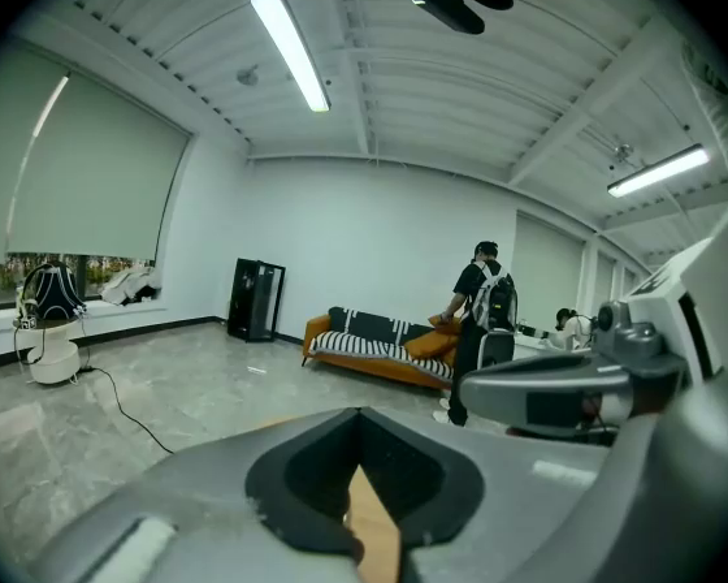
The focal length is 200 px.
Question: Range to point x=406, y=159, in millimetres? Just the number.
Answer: 2227

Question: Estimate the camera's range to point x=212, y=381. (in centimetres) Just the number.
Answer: 122.2

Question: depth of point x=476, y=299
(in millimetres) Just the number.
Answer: 1463

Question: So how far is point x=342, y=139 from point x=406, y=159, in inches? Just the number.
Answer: 34.3

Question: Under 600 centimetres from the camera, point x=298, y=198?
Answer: Yes

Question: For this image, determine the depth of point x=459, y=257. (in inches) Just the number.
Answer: 91.1

